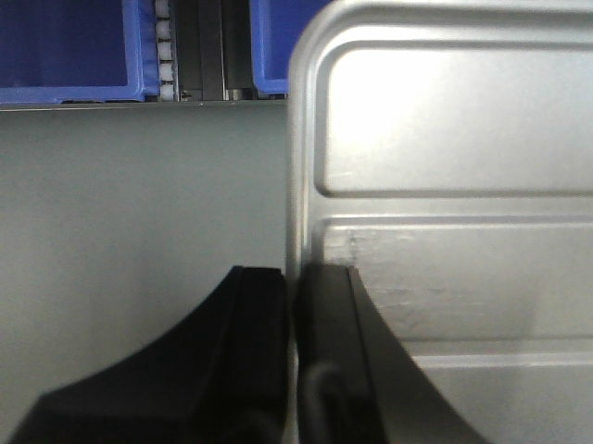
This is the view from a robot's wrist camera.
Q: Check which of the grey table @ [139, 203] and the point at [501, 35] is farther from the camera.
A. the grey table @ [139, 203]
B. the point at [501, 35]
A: A.
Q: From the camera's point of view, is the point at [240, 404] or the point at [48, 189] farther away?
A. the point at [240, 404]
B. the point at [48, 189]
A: B.
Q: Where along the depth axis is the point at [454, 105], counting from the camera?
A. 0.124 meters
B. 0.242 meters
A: A.
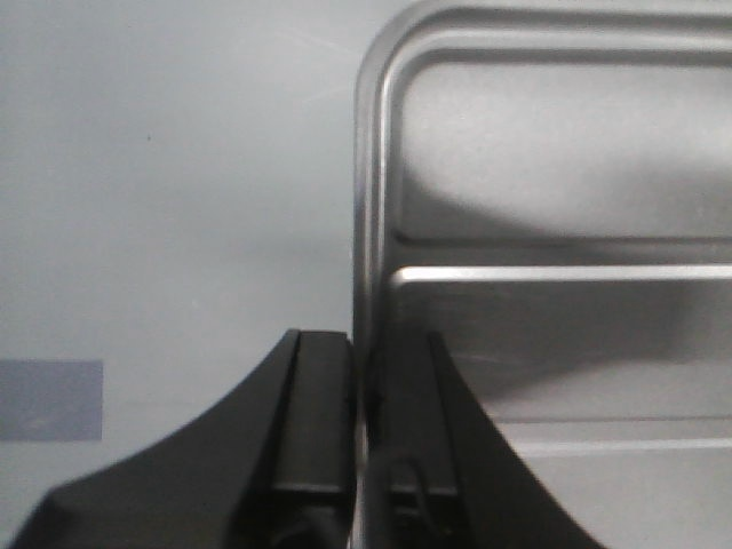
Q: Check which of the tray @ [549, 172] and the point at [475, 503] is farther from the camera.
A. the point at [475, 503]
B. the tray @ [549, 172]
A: B.
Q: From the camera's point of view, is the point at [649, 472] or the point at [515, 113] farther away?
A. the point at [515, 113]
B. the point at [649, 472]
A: B.
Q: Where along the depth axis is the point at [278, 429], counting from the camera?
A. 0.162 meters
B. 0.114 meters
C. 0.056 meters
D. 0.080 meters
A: D.
